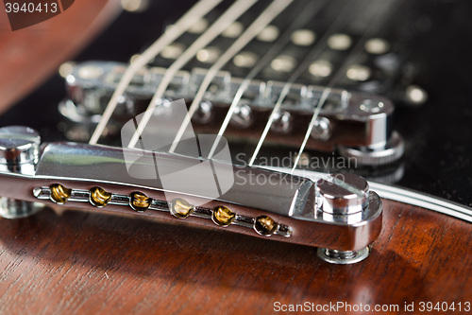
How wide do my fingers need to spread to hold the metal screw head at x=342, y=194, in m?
0.012 metres

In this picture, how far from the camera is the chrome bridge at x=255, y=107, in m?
0.291 metres

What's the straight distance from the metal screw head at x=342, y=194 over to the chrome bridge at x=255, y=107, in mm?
58 millimetres

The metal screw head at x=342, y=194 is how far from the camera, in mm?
241 millimetres

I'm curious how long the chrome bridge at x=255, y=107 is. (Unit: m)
0.092 metres

